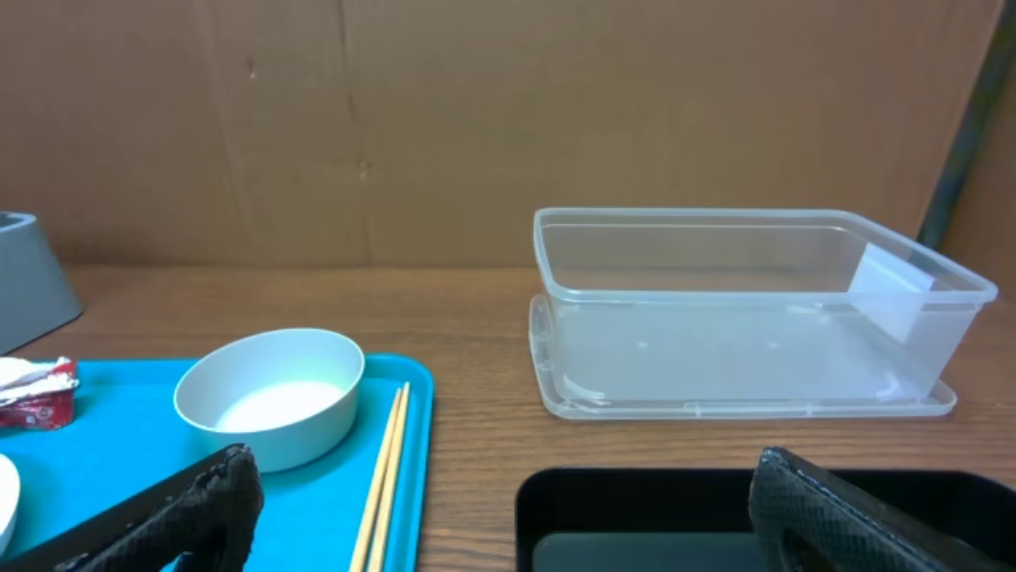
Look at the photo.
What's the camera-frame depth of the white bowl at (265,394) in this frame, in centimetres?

Approximately 39.5 cm

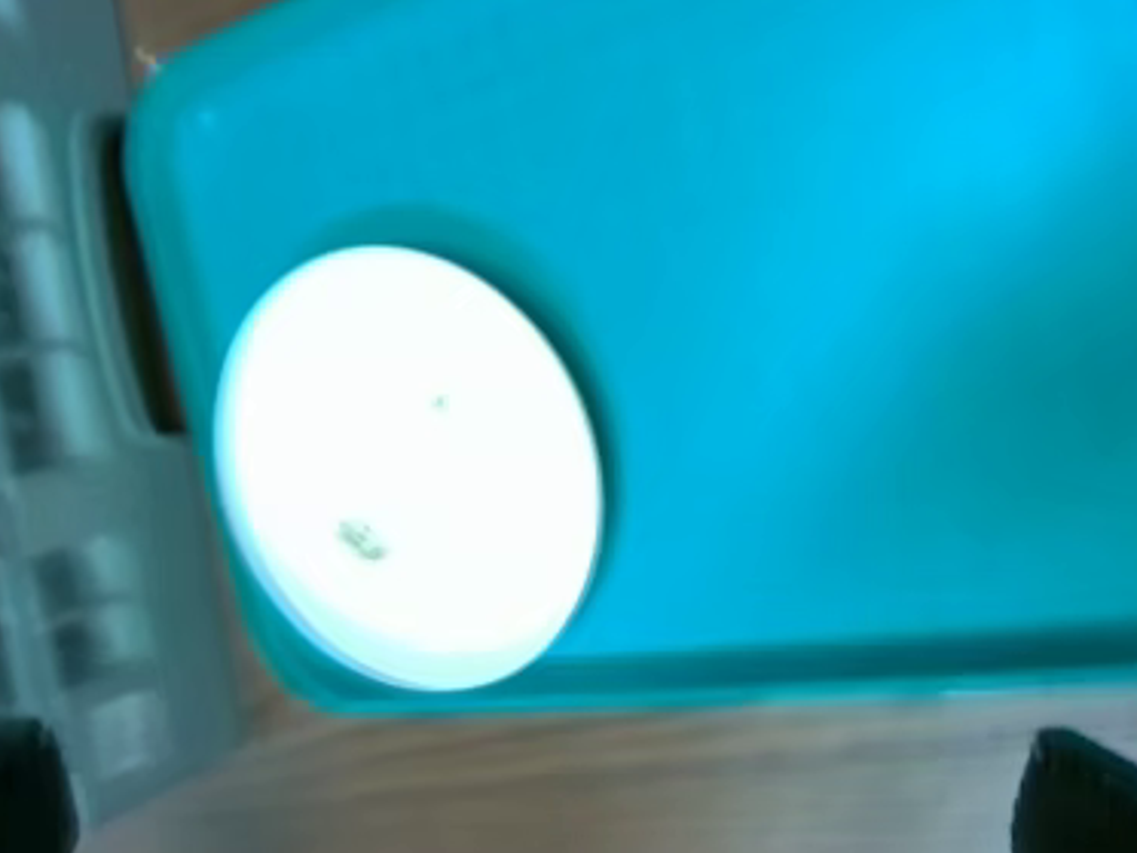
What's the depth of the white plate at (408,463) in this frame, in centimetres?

Approximately 41.7 cm

